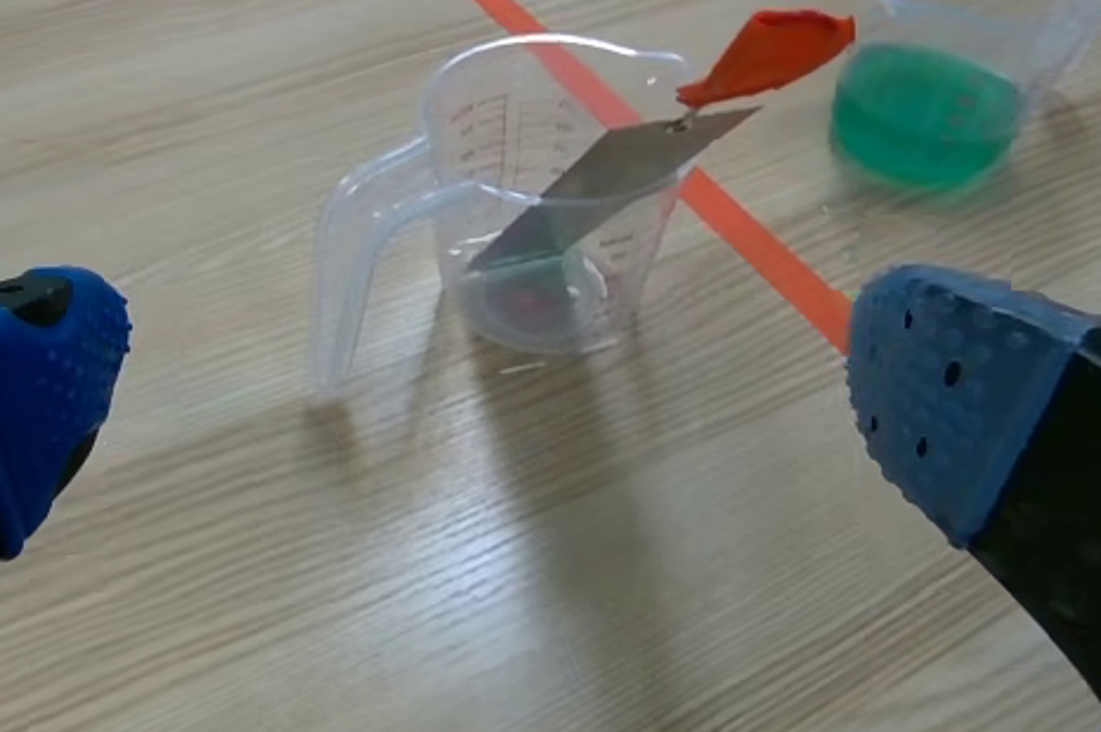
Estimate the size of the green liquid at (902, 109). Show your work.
True size ≈ 7.3 cm
Opposite edges: (837, 88), (1010, 146)
Apparent size = √((1010 − 837)² + (146 − 88)²) = 182 px
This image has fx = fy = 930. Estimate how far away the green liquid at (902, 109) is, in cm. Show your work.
Depth = focal length × true size ÷ apparent size = 930 × 7.3 ÷ 182 = 37.3 cm
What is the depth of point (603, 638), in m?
0.265
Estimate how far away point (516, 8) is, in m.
0.510
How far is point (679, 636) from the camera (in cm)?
26.6
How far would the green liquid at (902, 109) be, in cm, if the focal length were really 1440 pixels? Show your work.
Depth = focal length × true size ÷ apparent size = 1440 × 7.3 ÷ 182 = 57.8 cm
